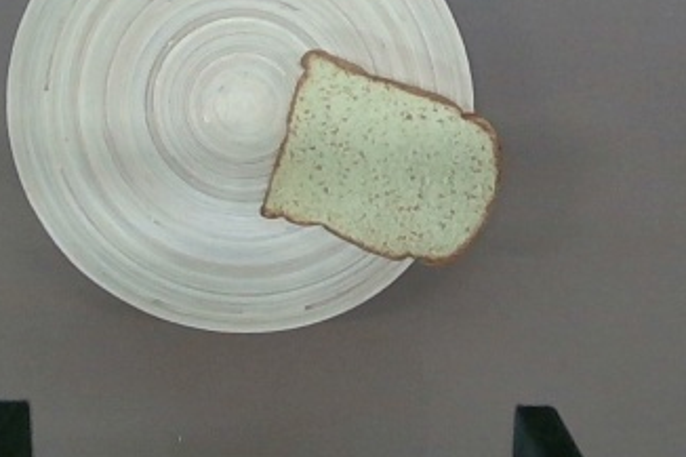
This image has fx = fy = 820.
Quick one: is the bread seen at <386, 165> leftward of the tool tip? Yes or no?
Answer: no
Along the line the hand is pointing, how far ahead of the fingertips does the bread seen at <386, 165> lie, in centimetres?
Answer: 36.0 cm along the approach axis.
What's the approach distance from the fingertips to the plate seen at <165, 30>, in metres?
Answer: Around 0.384 m forward.
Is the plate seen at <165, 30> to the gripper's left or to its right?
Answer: Left, judging by the image.
